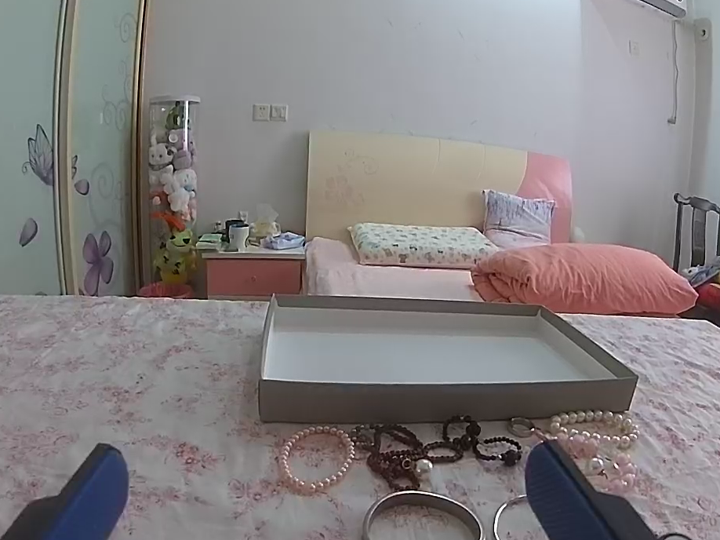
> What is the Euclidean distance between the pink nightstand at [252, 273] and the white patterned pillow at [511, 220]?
132.0 cm
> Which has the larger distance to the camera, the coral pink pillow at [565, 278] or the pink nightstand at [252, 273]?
the pink nightstand
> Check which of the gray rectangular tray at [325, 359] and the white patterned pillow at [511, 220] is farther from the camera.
the white patterned pillow
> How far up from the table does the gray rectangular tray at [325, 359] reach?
3.6 cm
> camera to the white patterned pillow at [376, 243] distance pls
205.1 cm
